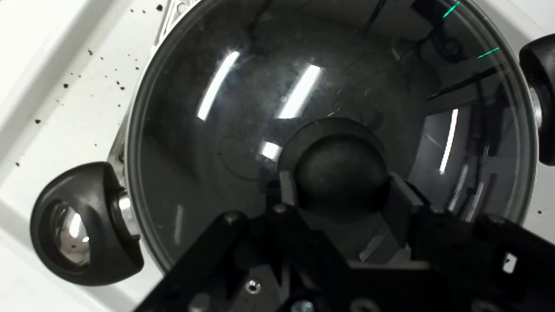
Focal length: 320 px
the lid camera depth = 0.215 m.
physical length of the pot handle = 0.078 m.
